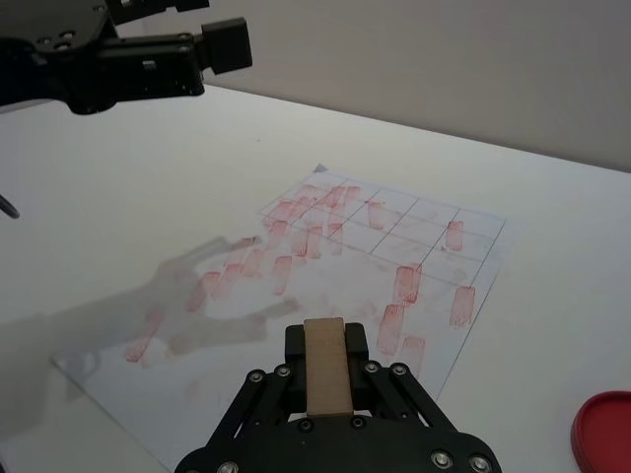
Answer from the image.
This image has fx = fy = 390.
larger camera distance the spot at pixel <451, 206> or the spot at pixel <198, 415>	spot at pixel <451, 206>
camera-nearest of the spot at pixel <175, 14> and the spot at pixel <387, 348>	spot at pixel <387, 348>
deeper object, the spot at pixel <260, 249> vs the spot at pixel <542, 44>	spot at pixel <542, 44>
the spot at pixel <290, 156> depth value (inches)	17.3
